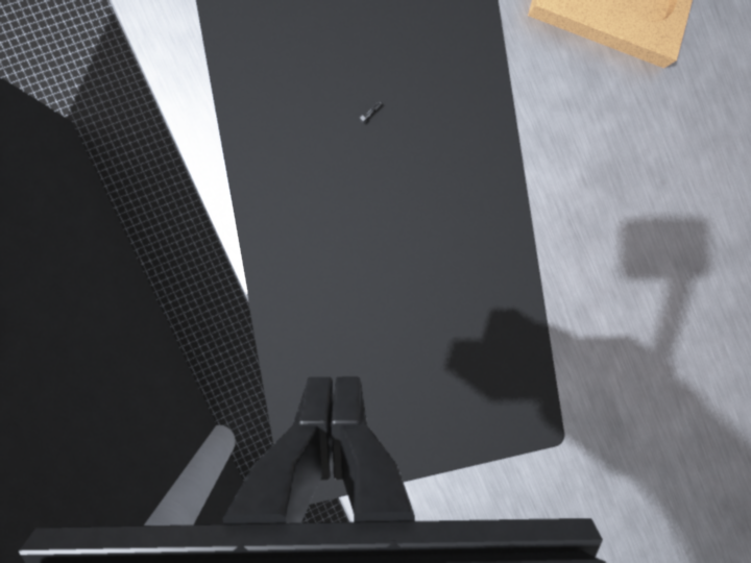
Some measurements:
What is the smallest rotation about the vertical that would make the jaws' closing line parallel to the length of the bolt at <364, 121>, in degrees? 44 degrees.
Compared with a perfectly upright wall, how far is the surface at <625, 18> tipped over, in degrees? 90 degrees.
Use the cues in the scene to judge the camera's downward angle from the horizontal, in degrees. 83 degrees.
